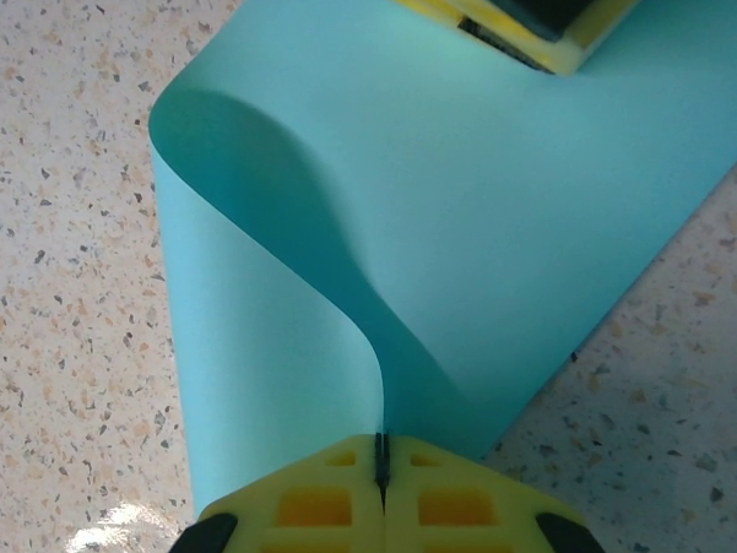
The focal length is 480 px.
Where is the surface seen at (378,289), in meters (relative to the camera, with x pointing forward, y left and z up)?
(0.094, -0.002, -0.003)

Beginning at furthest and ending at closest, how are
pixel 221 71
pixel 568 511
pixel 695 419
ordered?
pixel 221 71 → pixel 695 419 → pixel 568 511

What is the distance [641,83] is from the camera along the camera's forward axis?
7.9cm

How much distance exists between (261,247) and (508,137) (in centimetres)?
5.3

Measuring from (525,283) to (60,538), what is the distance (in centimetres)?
13.8

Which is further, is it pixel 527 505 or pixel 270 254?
pixel 270 254

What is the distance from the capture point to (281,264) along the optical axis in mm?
98

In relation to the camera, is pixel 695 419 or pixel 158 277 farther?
pixel 158 277

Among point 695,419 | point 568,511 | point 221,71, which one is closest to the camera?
point 568,511

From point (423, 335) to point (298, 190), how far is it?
3.9cm

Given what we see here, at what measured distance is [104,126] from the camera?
0.398 feet

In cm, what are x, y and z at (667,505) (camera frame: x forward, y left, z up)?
(8.5, -5.4, -4.2)

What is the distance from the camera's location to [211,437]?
10.3 cm

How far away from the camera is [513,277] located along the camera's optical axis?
87 millimetres

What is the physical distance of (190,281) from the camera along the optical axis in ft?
0.338

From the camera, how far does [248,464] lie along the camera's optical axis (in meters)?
0.100

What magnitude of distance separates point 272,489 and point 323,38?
3.31 inches

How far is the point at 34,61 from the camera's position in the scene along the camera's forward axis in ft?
0.420

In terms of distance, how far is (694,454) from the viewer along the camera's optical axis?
83mm

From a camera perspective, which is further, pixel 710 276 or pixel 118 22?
pixel 118 22

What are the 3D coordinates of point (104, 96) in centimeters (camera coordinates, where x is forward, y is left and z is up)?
(12.1, 6.6, 4.5)

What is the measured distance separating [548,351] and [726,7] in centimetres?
6.3

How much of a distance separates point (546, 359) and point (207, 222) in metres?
0.073
